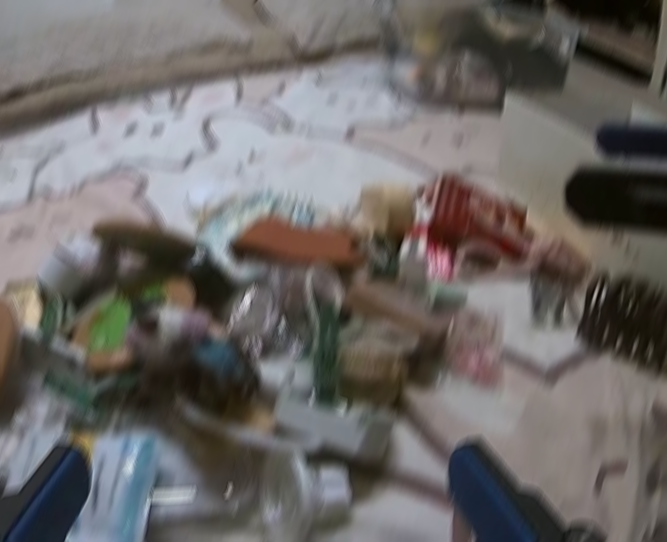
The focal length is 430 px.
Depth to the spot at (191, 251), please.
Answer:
roughly 0.305 m
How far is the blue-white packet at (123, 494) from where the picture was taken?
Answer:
roughly 0.167 m
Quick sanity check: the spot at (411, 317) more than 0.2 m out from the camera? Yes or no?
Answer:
yes
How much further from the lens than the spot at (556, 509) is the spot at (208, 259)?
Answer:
roughly 0.110 m
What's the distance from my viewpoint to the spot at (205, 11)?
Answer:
roughly 0.899 m
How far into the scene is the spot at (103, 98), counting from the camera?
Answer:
roughly 0.757 m
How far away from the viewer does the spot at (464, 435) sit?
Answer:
roughly 0.235 m
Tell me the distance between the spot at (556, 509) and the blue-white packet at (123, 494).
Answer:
roughly 0.236 m
